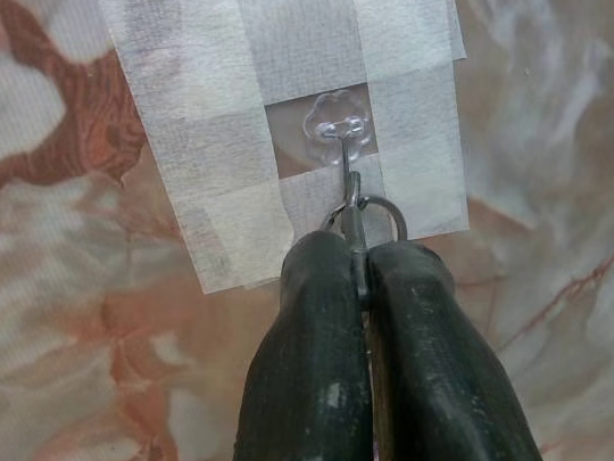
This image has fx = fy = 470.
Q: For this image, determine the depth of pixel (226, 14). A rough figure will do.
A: Looks like 13 cm.
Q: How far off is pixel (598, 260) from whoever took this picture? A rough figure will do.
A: Estimated at 22 cm.
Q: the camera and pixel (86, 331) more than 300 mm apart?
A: No.
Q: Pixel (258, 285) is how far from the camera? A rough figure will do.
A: About 16 cm from the camera.
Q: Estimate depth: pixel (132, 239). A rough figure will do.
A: Roughly 14 cm.
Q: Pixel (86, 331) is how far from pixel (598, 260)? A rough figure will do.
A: The distance is about 22 cm.
